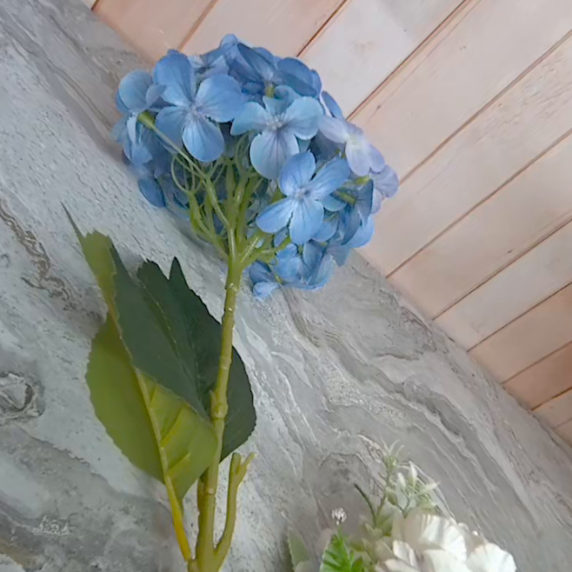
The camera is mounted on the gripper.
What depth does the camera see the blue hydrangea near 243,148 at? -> Roughly 29.2 cm.
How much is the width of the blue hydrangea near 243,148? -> It measures about 14.7 cm.
